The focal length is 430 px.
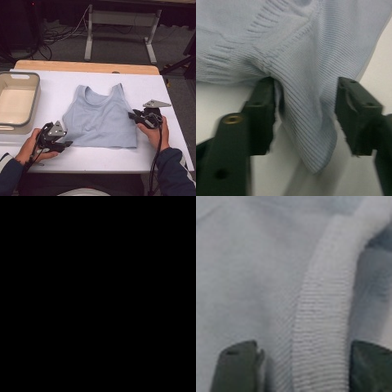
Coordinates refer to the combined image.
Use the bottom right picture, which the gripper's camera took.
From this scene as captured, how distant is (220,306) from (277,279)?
0.84 inches

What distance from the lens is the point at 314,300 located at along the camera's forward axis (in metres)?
0.11

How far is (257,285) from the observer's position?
14.1cm

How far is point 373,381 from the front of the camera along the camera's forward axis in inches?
3.30

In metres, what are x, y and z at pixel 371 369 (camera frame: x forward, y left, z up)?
(0.088, -0.016, -0.016)

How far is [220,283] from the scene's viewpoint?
15.0 centimetres

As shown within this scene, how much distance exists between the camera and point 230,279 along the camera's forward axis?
0.15 metres

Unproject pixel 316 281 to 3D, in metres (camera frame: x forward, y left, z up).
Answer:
(0.121, -0.006, 0.003)

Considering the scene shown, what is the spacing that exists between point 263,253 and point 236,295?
0.067ft

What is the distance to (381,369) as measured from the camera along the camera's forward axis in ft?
0.29

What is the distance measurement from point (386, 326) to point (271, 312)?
0.245 ft

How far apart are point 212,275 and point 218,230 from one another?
0.02m

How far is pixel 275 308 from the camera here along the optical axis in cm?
12.6

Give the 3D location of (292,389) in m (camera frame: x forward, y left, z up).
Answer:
(0.097, 0.000, -0.022)

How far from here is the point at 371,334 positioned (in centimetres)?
18.0

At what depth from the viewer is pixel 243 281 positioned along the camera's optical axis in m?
0.15
